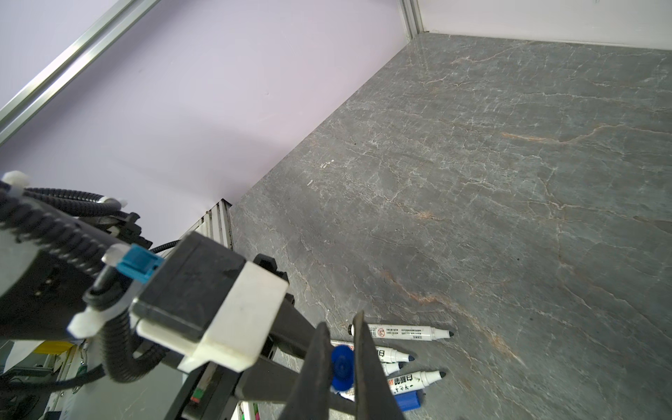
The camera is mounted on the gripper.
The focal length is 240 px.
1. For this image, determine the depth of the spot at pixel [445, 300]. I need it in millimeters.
That's 279 mm.
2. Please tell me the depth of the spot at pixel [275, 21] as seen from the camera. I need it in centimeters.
53.2 cm, roughly.
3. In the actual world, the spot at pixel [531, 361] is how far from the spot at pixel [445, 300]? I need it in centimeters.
I'd say 8.6 cm.
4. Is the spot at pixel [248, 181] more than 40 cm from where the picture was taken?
yes
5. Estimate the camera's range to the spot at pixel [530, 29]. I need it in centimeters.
43.5 cm or so.
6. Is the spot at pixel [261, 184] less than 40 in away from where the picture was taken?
yes
